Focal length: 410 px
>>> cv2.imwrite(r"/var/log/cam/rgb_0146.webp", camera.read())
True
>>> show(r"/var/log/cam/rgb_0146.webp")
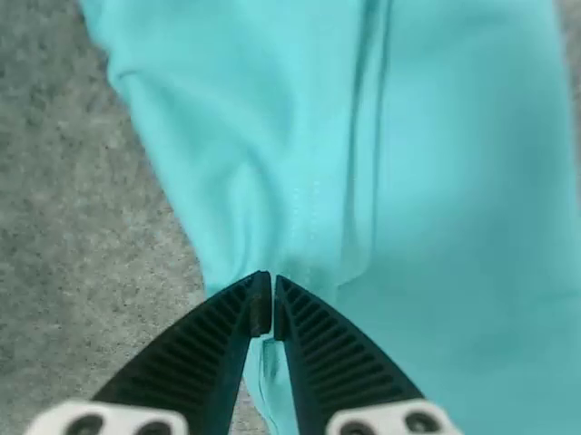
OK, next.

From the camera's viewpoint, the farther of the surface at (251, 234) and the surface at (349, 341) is the surface at (251, 234).
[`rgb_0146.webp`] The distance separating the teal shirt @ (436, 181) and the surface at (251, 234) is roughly 6.8 cm.
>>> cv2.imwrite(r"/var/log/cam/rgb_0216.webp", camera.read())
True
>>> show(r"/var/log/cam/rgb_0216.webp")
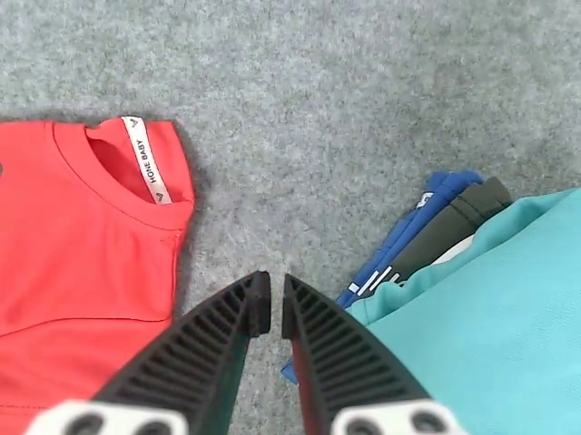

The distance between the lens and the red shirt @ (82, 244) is 24.1 cm.
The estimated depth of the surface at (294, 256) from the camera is 26.2 cm.
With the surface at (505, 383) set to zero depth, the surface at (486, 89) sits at 7.3 cm.
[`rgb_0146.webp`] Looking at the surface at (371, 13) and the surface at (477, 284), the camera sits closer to the surface at (371, 13).
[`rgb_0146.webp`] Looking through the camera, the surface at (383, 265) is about 15.5 cm away.
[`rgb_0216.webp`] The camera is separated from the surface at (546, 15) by 26.3 cm.
